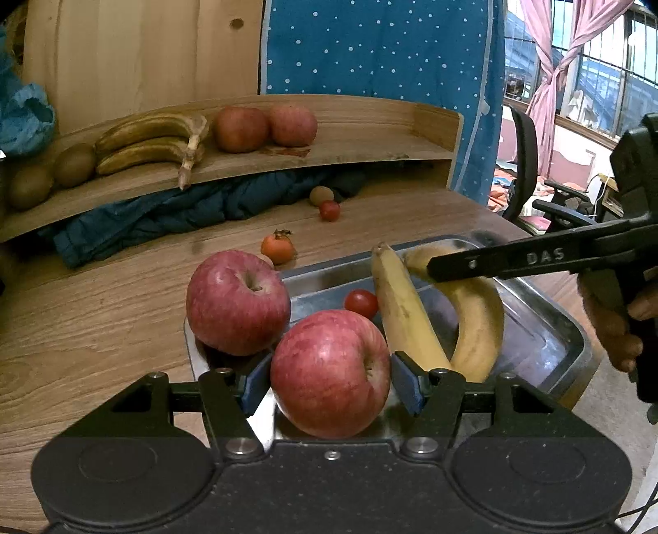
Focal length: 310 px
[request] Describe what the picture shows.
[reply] A black gripper faces apples and bananas on and around a metal tray on a wooden desk, with more fruit on a curved shelf behind and a hand holding a black device at the right.
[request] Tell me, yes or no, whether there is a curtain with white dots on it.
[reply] Yes, a blue one.
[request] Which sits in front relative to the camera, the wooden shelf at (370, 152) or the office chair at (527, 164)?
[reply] The closer one is the wooden shelf.
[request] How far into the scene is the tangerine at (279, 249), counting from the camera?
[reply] It's about 27.1 cm away.
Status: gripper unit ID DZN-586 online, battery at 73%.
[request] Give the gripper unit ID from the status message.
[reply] DZN-586
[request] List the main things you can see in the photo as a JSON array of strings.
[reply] ["apples", "bananas", "small red tomatoes", "metal tray", "wooden shelf", "brown oval fruits", "blue dotted curtain", "pink curtains", "office chair", "black gripper", "hand"]
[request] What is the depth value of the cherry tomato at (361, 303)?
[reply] About 22.2 cm from the camera.
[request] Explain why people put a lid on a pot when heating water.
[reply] A lid keeps the heat in, so the water boils faster.
